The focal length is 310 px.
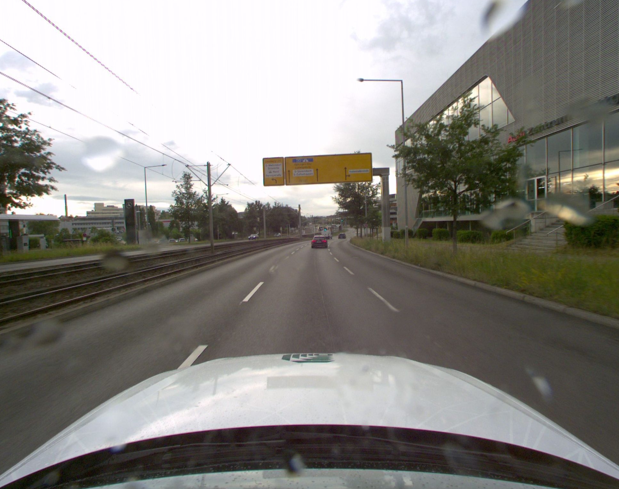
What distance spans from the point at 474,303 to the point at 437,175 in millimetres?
7448

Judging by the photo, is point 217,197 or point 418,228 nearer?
point 418,228

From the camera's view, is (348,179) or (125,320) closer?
(125,320)

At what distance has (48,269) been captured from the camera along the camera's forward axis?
44.1 feet

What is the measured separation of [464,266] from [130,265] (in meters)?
14.6

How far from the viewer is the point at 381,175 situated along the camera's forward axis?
28469 mm

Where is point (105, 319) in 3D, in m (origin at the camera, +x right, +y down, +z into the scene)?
(-3.78, 1.36, 5.73)

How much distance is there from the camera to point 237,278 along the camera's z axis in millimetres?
11109

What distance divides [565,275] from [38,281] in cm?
1534

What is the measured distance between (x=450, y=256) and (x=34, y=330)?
495 inches

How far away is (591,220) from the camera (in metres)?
13.6

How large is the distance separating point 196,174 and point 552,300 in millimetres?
25197

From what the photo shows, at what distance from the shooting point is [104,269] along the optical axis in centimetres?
1373

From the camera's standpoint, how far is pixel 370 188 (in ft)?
147

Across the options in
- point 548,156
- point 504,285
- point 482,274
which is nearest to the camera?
point 504,285

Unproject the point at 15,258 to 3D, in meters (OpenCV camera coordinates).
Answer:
(-22.33, 1.05, 23.24)

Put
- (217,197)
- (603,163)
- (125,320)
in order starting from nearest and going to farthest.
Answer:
1. (125,320)
2. (603,163)
3. (217,197)

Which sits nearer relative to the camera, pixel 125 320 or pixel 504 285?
pixel 125 320

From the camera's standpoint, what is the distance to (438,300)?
7342 millimetres

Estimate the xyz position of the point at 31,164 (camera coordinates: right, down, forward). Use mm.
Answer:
(-19631, -5577, 21414)

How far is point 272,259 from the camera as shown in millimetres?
19230

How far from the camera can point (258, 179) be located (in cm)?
2859

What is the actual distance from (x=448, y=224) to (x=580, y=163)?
17.1m
